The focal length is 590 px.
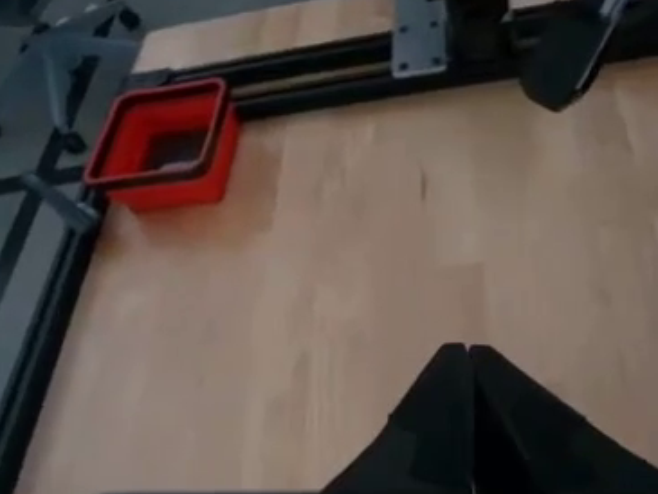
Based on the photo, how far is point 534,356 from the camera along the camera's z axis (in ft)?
1.21

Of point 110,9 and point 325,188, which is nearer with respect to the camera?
point 325,188

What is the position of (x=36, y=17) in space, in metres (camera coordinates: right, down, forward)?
(-0.819, -0.653, 1.826)

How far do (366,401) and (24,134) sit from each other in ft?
6.72

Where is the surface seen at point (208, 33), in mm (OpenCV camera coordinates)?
(-131, -238, 688)

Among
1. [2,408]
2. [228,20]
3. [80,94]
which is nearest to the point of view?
[2,408]

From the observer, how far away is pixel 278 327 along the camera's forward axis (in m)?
0.45

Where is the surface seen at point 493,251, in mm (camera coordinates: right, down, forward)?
(123, 3, 424)

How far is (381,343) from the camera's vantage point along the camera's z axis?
1.349 feet

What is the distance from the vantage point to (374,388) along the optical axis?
39.4 cm

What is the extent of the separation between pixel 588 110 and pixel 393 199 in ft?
0.60

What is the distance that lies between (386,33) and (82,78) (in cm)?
188.2

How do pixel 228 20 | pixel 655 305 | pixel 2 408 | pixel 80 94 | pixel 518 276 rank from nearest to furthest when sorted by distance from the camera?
pixel 655 305 → pixel 518 276 → pixel 2 408 → pixel 228 20 → pixel 80 94

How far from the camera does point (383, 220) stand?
0.47m

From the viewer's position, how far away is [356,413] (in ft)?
1.27

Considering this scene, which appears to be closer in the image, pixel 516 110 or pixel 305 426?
pixel 305 426

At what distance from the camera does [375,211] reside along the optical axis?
48.0cm

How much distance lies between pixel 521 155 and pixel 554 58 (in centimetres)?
27.6

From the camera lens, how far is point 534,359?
1.208ft

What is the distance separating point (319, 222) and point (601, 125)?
9.72 inches

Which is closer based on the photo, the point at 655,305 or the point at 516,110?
the point at 655,305

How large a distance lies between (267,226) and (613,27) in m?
0.34

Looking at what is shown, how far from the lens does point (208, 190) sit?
52.3 centimetres
